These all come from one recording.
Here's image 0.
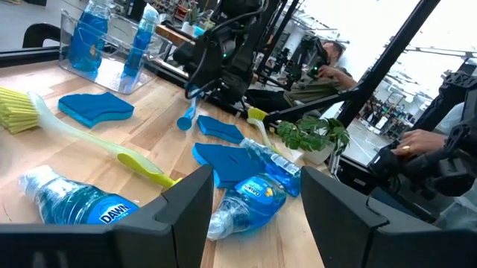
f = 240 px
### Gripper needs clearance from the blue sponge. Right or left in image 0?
right

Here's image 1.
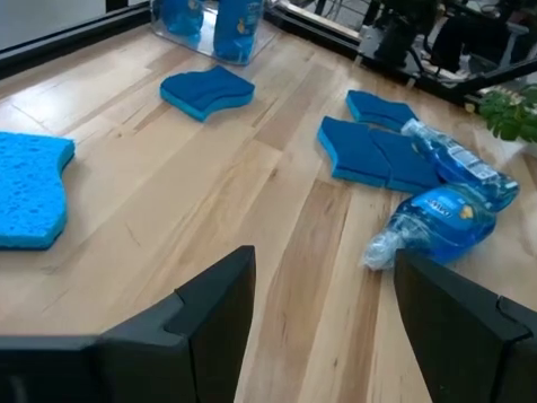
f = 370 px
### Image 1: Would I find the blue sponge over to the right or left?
left

